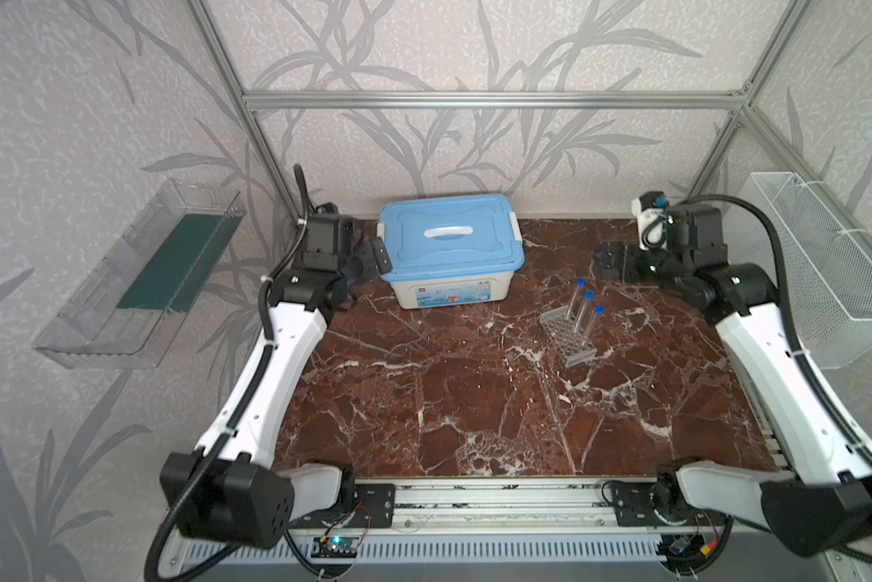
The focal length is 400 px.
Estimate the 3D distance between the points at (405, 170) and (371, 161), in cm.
9.6
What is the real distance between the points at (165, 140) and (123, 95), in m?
0.101
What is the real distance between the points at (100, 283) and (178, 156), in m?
0.291
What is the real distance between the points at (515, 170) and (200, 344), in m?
0.876
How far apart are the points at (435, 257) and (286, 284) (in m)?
0.433
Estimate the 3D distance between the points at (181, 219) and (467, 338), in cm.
64.6
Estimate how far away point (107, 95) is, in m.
0.633
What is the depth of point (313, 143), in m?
1.076
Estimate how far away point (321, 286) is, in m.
0.522
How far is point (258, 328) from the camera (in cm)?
105.2
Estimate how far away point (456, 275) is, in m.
0.881
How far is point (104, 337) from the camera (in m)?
0.616
